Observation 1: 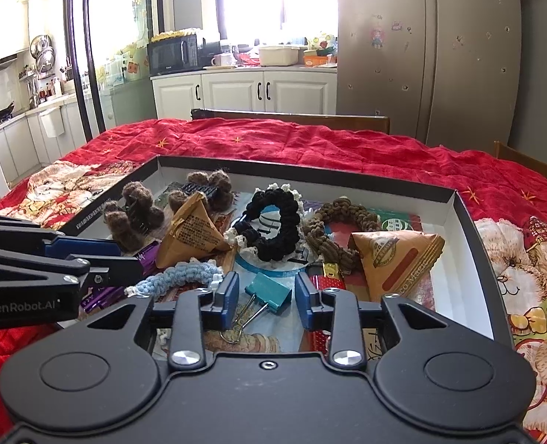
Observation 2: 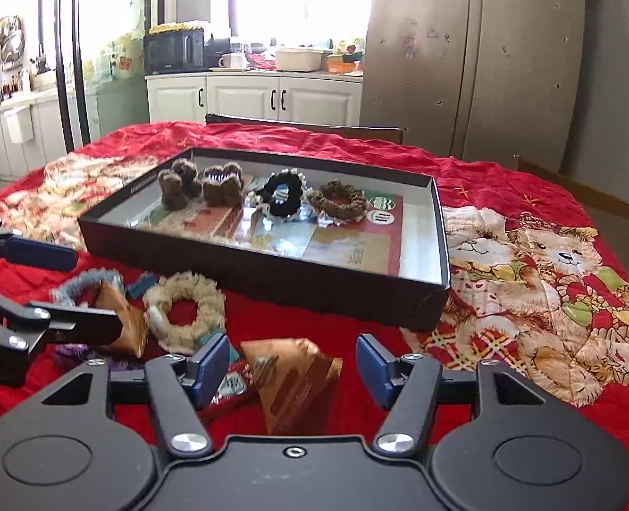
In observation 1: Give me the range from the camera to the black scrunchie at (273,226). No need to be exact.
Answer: 0.22 metres
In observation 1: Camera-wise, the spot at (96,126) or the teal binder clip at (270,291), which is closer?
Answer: the teal binder clip at (270,291)
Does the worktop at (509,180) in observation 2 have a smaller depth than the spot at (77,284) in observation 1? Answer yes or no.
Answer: no
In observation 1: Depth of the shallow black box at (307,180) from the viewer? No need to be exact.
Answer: 0.25 metres
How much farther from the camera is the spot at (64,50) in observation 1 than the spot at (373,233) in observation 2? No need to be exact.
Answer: 1.88 metres
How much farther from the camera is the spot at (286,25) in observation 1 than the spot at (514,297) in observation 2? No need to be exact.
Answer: 1.37 metres
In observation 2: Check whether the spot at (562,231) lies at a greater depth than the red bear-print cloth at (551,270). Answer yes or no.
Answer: yes
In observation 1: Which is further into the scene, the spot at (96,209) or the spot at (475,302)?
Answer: the spot at (96,209)
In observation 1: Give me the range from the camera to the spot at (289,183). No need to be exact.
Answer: 0.26 metres
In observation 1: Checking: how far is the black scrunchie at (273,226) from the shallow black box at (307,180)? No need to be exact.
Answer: 0.06 metres
